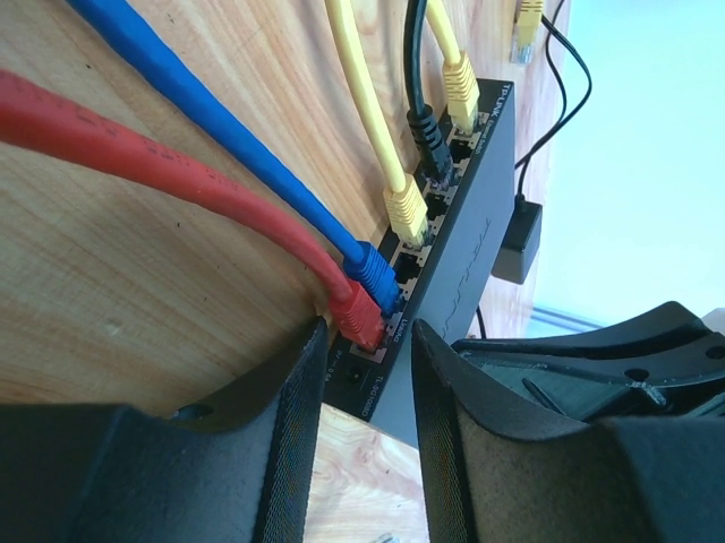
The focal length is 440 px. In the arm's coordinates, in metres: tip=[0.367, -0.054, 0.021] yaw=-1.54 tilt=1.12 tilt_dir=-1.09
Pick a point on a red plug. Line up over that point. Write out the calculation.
Red plug: at (358, 319)
Where the gripper would land: (366, 335)
Error right in the image ≈ -0.008 m
Error up in the image ≈ 0.011 m
Image right, in the arm's axes = (cos(yaw), sin(yaw)) = (cos(-1.54), sin(-1.54)) = (0.031, -1.000)
Image up, in the arm's axes = (-sin(yaw), cos(yaw)) = (1.000, 0.031)
Move = error right × image right + error up × image up = -0.008 × (0.031, -1.000) + 0.011 × (1.000, 0.031) = (0.011, 0.008) m
New position = tip + move = (0.367, -0.054) + (0.011, 0.008) = (0.378, -0.046) m
Length of the move = √(0.011² + 0.008²) = 0.014 m
Lined up to begin with (within 0.02 m)? 0.014 < 0.02, so yes
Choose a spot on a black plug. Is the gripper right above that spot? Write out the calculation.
Black plug: at (436, 161)
Where the gripper would land: (366, 335)
Error right in the image ≈ 0.052 m
Error up in the image ≈ 0.048 m
Image right, in the arm's axes = (cos(yaw), sin(yaw)) = (cos(-1.54), sin(-1.54)) = (0.031, -1.000)
Image up, in the arm's axes = (-sin(yaw), cos(yaw)) = (1.000, 0.031)
Move = error right × image right + error up × image up = 0.052 × (0.031, -1.000) + 0.048 × (1.000, 0.031) = (0.050, -0.051) m
New position = tip + move = (0.367, -0.054) + (0.050, -0.051) = (0.417, -0.105) m
Length of the move = √(0.050² + (-0.051)²) = 0.071 m
Lined up (within 0.02 m)? 0.071 ≥ 0.02, so no
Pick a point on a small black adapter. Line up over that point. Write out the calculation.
Small black adapter: at (519, 248)
Where the gripper would land: (366, 335)
Error right in the image ≈ 0.225 m
Error up in the image ≈ -0.049 m, after correcting for the viewing angle (in raw pixels, the point is above the landing spot)
Image right, in the arm's axes = (cos(yaw), sin(yaw)) = (cos(-1.54), sin(-1.54)) = (0.031, -1.000)
Image up, in the arm's axes = (-sin(yaw), cos(yaw)) = (1.000, 0.031)
Move = error right × image right + error up × image up = 0.225 × (0.031, -1.000) + (-0.049) × (1.000, 0.031) = (-0.042, -0.227) m
New position = tip + move = (0.367, -0.054) + (-0.042, -0.227) = (0.325, -0.281) m
Length of the move = √((-0.042)² + (-0.227)²) = 0.231 m
Lined up to begin with (within 0.02 m)? 0.231 ≥ 0.02, so no
